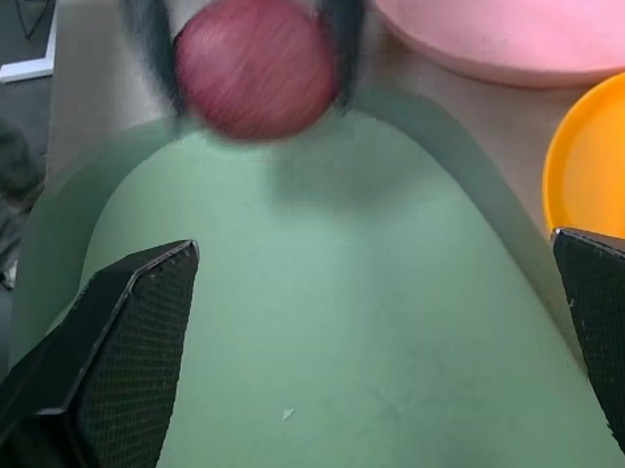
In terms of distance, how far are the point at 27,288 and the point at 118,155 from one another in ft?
0.246

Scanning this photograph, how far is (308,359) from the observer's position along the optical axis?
195mm

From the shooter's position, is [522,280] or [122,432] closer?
[122,432]

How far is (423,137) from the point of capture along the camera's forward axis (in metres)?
0.250

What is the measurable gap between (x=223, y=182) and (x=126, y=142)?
0.059 metres

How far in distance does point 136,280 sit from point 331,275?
143 millimetres

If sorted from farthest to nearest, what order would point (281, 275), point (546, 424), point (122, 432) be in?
point (281, 275) > point (546, 424) > point (122, 432)

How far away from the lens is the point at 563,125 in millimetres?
223

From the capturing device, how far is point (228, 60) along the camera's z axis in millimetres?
183

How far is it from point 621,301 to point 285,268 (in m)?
0.151

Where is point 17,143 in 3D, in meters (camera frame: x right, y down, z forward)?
(-0.563, -0.173, 1.005)

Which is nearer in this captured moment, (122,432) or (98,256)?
(122,432)

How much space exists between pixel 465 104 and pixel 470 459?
6.65 inches

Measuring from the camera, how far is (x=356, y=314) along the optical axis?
20.3 cm

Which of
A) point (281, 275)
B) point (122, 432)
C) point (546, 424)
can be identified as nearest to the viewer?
point (122, 432)

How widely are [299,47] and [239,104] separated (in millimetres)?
30

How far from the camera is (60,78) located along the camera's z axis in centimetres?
30.4

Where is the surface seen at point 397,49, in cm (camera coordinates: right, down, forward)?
(4.7, -10.3, 28.8)

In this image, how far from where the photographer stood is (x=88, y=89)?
0.969 ft

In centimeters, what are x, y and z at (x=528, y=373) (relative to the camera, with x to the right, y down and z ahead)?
(7.7, 5.0, 18.4)

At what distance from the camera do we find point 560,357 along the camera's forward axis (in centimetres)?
18.7

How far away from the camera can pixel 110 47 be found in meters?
0.316

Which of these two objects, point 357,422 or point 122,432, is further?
point 357,422
